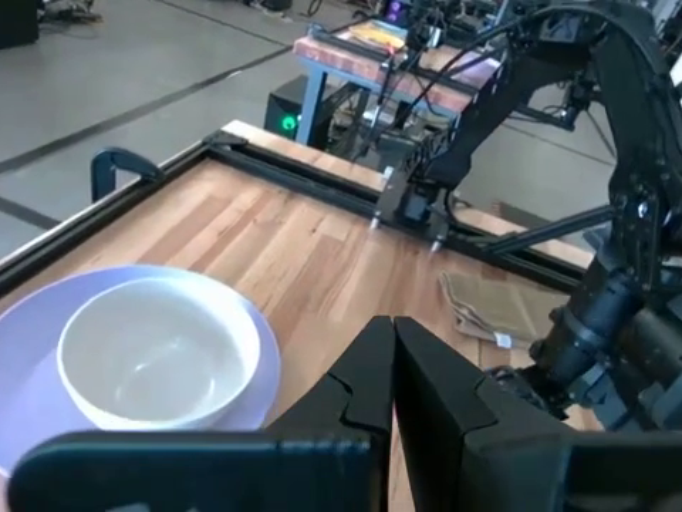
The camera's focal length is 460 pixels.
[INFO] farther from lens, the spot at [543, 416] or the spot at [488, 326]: the spot at [488, 326]
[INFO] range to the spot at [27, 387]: 39.1 cm
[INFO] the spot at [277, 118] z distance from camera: 222.4 cm
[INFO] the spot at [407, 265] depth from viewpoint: 68.7 cm
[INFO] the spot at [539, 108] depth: 176.3 cm
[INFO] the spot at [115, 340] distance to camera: 41.4 cm
